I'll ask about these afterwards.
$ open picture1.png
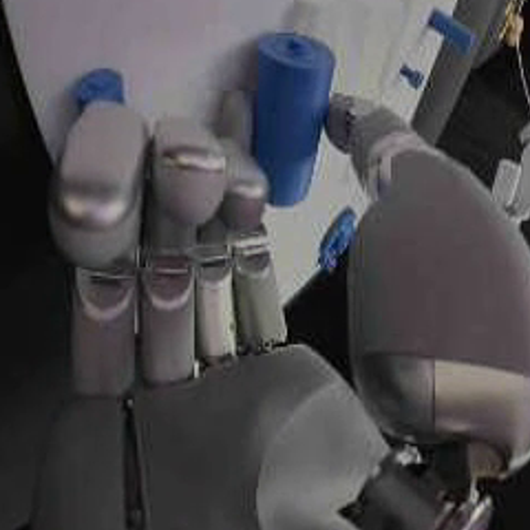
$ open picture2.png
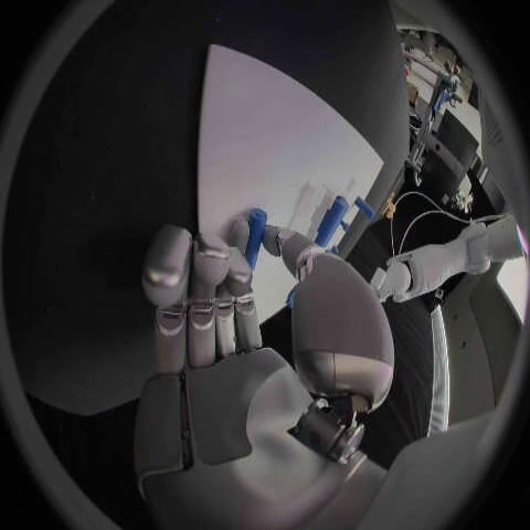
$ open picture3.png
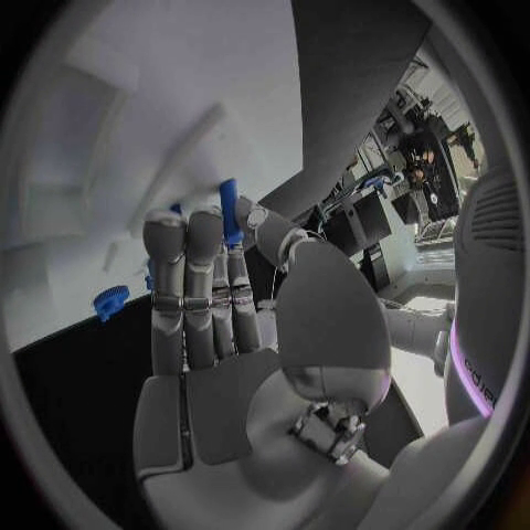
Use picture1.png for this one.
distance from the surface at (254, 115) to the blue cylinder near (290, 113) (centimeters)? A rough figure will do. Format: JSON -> {"answer_cm": 2}
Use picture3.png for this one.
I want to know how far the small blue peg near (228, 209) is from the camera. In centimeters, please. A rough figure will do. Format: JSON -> {"answer_cm": 11}
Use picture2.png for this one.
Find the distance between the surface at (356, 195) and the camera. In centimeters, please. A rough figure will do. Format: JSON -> {"answer_cm": 24}
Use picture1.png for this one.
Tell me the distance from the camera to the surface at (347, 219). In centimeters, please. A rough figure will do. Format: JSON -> {"answer_cm": 34}
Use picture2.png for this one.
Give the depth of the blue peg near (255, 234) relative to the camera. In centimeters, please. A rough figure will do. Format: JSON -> {"answer_cm": 12}
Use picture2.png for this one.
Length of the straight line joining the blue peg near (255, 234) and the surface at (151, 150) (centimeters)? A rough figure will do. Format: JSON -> {"answer_cm": 9}
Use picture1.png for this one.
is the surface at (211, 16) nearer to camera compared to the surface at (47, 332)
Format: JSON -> {"answer": true}
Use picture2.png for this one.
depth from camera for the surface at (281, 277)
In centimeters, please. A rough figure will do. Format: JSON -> {"answer_cm": 25}
